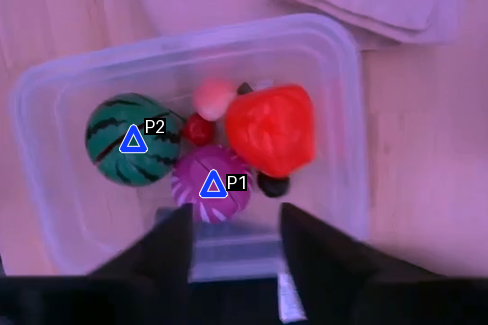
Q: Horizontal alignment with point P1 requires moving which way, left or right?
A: My answer: left.
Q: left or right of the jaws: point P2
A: Left, judging by the image.
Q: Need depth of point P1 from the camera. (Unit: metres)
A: That's 0.175 m.
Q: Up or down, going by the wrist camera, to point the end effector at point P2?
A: Up.
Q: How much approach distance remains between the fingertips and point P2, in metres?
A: 0.064 m more.
